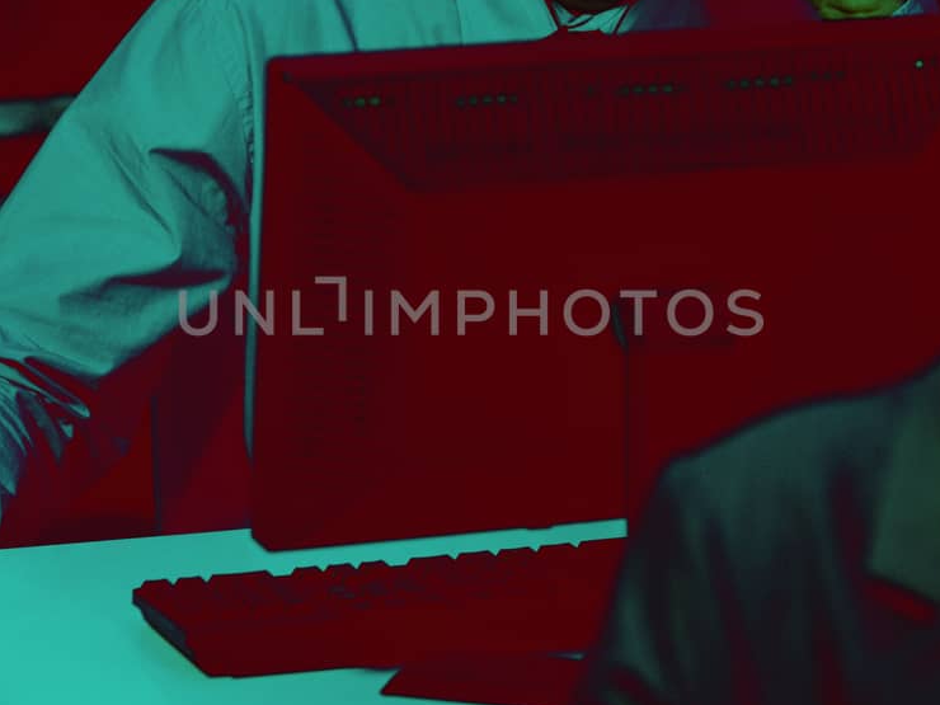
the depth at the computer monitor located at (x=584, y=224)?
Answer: The camera is separated from the computer monitor located at (x=584, y=224) by 2.020 meters.
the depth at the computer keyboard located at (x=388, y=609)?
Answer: The camera is separated from the computer keyboard located at (x=388, y=609) by 2.177 meters.
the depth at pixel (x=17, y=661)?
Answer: The camera is separated from pixel (x=17, y=661) by 2.230 meters.
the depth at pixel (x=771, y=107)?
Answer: The camera is separated from pixel (x=771, y=107) by 2.010 meters.
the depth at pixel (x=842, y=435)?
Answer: The camera is separated from pixel (x=842, y=435) by 1.888 meters.
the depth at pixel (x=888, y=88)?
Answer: The camera is separated from pixel (x=888, y=88) by 2.031 meters.
